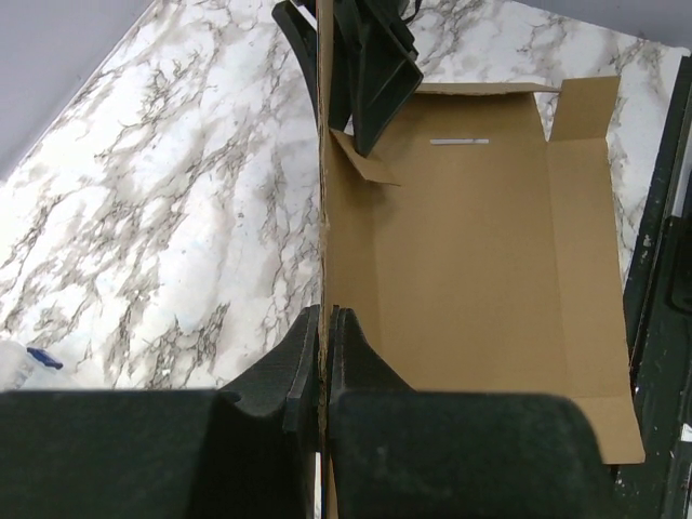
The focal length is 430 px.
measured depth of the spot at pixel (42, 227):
48.5 cm
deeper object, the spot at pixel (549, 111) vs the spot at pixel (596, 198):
The spot at pixel (549, 111)
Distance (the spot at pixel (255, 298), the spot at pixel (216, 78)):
31.2 cm
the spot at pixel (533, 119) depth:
42.2 cm
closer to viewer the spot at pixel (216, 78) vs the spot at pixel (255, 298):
The spot at pixel (255, 298)
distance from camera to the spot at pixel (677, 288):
44.1 cm
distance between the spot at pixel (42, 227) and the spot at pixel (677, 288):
70.5 cm
